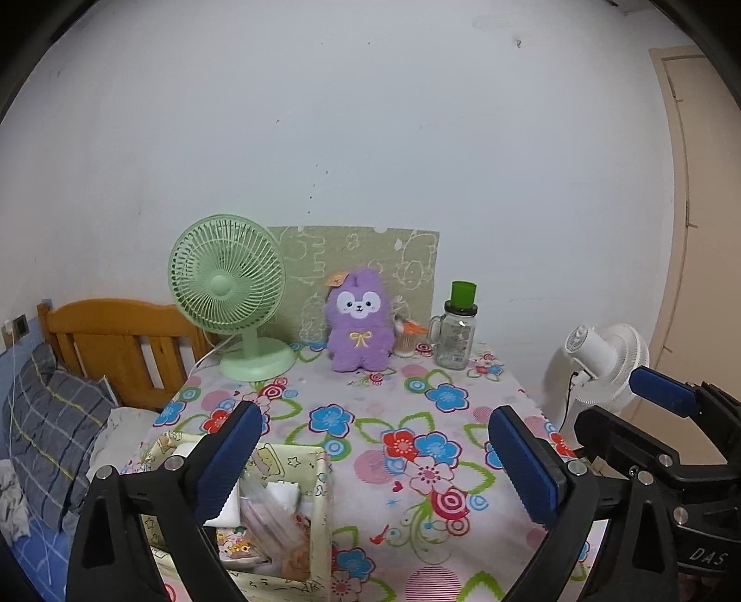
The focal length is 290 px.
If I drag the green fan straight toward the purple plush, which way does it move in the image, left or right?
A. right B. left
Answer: A
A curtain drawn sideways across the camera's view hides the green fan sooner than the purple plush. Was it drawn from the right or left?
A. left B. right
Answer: A
